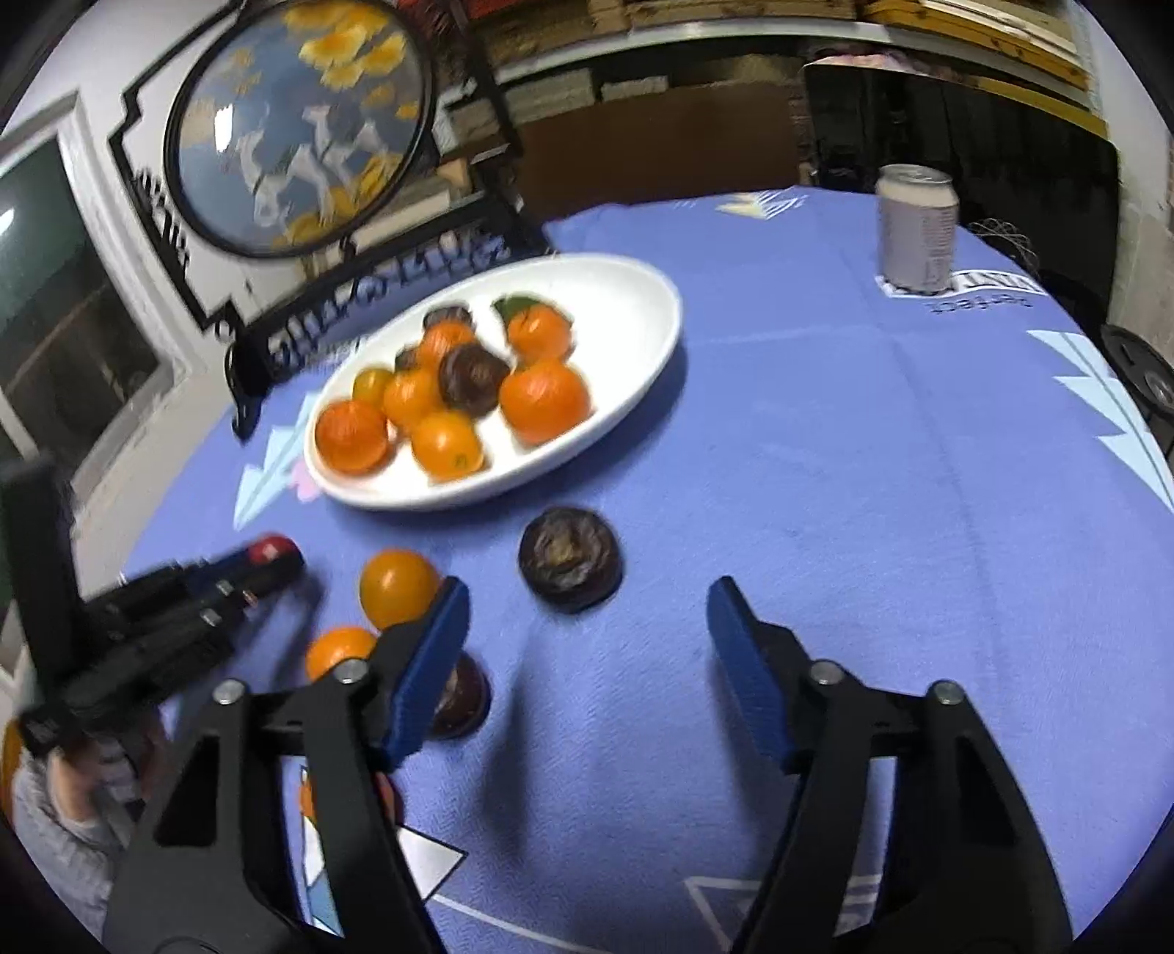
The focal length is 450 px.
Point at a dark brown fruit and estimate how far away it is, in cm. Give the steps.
Position in the image: (569, 555)
Edges: (546, 511), (593, 605)
Size in the image = √((593 - 546)² + (605 - 511)²) = 105 px
Actual size ≈ 4.1 cm
Distance = focal length · actual size / size in the image = 450 · 4.1 / 105 = 17.6 cm
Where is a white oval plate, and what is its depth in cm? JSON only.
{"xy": [621, 306], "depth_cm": 29.5}
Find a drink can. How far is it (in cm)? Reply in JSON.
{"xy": [919, 200], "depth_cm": 20.2}
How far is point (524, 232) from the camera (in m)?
0.40
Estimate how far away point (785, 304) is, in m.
0.28
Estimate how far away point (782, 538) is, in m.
0.17
